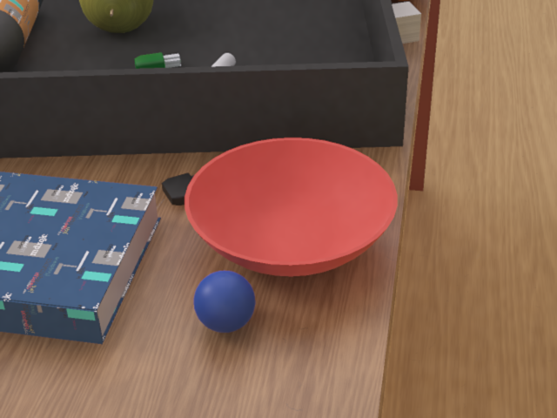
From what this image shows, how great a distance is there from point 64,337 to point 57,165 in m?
0.20

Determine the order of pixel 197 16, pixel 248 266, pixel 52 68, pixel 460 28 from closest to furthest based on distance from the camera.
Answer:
pixel 248 266
pixel 52 68
pixel 197 16
pixel 460 28

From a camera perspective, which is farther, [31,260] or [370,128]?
[370,128]

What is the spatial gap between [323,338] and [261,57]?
0.38m

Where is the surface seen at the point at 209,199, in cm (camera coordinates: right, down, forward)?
(-5.1, -0.7, 68.9)

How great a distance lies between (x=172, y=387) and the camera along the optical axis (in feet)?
1.89

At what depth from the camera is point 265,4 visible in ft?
3.27

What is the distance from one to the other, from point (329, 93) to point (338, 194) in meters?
0.09

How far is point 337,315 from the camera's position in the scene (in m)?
0.62

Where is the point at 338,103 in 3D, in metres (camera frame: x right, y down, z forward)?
(0.049, -0.085, 0.755)

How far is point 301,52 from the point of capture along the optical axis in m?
0.91

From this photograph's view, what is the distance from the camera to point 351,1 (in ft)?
3.28

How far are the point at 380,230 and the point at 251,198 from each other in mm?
123

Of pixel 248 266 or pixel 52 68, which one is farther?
pixel 52 68

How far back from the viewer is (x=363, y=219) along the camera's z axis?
26.90 inches

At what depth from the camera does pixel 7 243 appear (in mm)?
643

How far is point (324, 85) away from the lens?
745mm
